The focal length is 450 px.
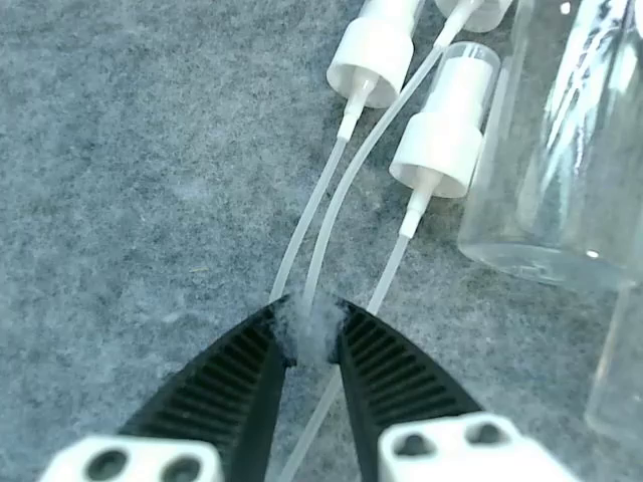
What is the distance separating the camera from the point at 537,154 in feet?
0.377

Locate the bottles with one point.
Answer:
[563, 150]

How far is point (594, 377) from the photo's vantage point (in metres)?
0.127

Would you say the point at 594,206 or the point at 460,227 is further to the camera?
the point at 460,227

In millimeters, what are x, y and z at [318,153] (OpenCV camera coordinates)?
(0, -29, 149)

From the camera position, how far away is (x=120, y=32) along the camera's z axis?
0.551 ft

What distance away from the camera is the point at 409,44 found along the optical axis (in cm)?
13.7

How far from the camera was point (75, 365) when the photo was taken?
14.8 centimetres

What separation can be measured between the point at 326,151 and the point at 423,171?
0.120 ft

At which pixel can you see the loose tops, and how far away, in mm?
(441, 131), 126 mm

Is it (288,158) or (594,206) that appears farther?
(288,158)

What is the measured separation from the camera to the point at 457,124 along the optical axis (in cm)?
12.7

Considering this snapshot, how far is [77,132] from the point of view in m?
0.163

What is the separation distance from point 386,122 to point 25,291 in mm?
135

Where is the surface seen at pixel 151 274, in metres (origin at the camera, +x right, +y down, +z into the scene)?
(-0.056, 0.012, 0.150)

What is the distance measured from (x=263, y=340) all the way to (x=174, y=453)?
4.5 centimetres

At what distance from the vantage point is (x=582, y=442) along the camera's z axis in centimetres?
12.5

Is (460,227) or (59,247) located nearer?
(460,227)

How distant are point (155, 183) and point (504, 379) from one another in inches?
5.00
